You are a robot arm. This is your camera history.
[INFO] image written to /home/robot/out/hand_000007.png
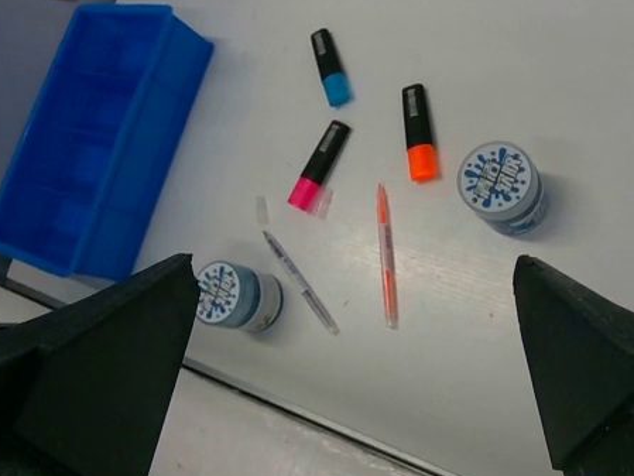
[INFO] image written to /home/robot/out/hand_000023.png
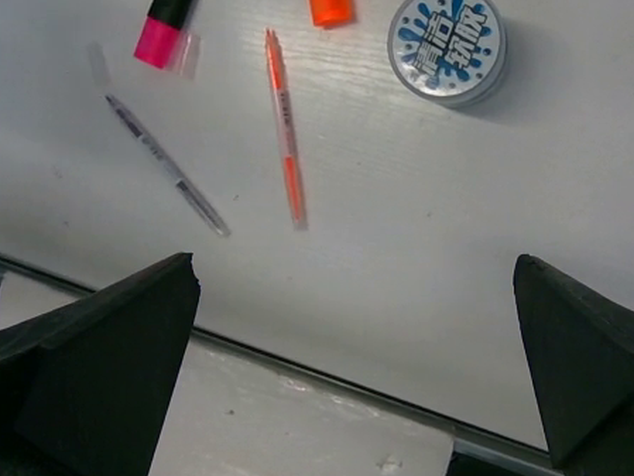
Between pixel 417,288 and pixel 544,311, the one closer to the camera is pixel 544,311.
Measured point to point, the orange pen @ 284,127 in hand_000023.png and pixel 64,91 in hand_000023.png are 198 mm apart.
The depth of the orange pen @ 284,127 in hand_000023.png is 394 mm.
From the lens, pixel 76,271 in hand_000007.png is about 657 mm away.
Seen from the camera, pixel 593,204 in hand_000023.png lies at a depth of 334 mm.
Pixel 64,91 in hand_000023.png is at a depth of 462 mm.
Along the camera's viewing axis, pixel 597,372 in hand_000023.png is 90 mm out.
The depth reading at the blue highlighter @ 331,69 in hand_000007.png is 614 mm.
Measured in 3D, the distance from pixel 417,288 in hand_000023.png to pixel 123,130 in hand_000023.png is 260 mm.
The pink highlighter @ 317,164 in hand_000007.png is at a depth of 595 mm.
